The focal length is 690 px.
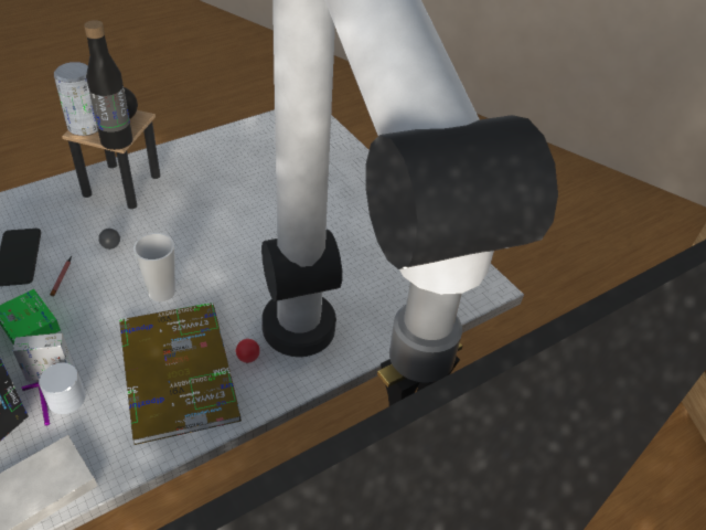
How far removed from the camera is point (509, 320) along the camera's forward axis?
7.486 feet

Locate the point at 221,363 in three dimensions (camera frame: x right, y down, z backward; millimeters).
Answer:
(-214, 160, -1101)

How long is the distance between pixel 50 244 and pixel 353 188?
62.1cm

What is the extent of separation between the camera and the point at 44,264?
124.0 centimetres

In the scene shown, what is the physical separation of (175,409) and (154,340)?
14.1 cm

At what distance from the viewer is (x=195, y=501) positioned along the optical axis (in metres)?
1.756

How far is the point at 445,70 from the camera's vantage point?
517 mm

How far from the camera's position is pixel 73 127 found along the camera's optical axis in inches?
49.49

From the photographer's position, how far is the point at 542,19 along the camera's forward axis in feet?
8.925

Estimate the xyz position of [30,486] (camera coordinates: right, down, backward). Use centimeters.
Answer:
(-44.5, 30.5, -92.0)

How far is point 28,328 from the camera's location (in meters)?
1.099

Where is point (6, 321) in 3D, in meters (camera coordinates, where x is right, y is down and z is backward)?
(-0.575, 0.094, -1.104)

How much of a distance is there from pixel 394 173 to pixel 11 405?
77.7 cm

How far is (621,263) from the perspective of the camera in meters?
2.517

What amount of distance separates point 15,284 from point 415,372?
2.899 feet

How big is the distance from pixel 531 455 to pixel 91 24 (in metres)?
0.936

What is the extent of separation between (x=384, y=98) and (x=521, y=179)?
12.2 cm

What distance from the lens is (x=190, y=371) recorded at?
3.562 feet
